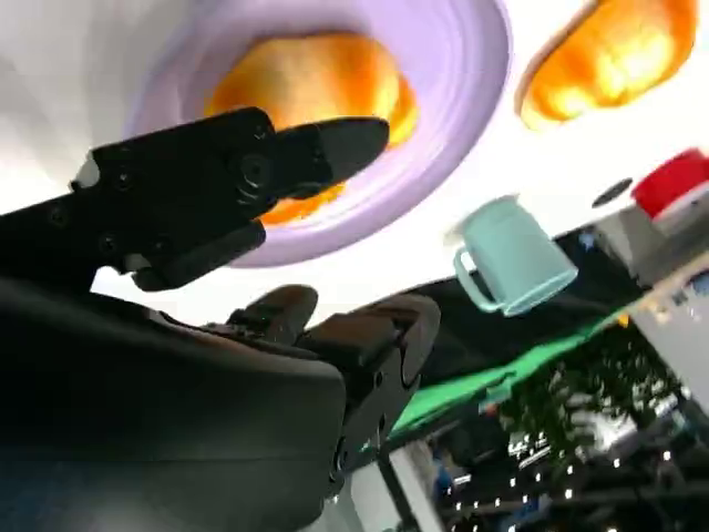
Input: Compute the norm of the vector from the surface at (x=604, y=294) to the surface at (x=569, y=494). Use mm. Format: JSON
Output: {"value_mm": 4984}
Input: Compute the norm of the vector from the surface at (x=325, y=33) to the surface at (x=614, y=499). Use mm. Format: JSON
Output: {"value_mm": 5926}
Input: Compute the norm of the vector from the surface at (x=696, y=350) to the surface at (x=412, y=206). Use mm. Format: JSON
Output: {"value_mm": 2580}
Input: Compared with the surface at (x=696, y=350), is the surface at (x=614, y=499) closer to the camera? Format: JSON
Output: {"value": false}
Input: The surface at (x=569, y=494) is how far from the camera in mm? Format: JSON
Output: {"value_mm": 4867}
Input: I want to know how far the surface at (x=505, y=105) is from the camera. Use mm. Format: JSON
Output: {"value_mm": 291}
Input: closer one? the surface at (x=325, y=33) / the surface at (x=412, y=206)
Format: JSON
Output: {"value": "surface at (x=325, y=33)"}
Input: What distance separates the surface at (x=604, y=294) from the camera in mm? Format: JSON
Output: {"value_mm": 979}
